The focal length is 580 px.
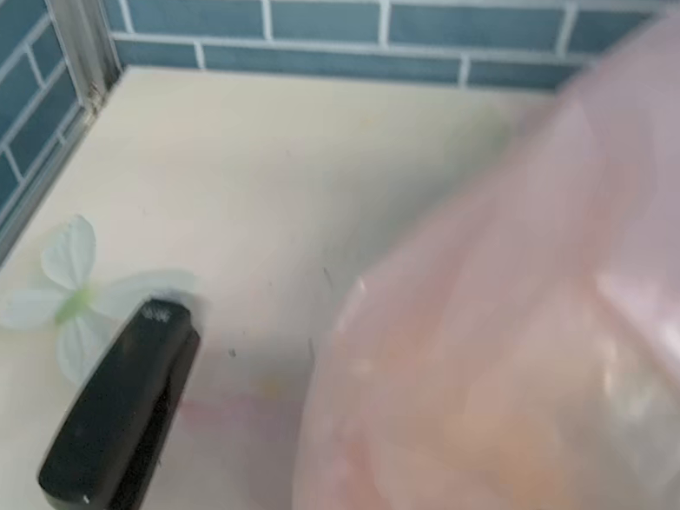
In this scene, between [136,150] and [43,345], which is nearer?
[43,345]

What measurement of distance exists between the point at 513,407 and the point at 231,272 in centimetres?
22.7

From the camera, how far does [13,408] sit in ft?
0.926

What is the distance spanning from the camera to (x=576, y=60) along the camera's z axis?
1.514 ft

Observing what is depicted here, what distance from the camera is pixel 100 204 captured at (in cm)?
37.0

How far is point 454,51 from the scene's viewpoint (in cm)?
46.8

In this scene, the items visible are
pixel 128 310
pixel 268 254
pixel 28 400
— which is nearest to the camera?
pixel 28 400

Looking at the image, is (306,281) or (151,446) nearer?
(151,446)

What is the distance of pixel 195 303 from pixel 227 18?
25.6 cm

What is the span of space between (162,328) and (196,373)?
0.038 m

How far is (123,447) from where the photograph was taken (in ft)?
0.765

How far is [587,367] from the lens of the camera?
124 mm

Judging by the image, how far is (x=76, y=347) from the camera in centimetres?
30.5

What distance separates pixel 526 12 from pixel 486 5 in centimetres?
2.8

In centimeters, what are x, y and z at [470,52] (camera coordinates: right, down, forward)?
(9.5, -14.5, 46.6)

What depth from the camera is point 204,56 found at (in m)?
0.500

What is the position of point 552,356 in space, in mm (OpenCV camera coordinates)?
(40, 18, 128)
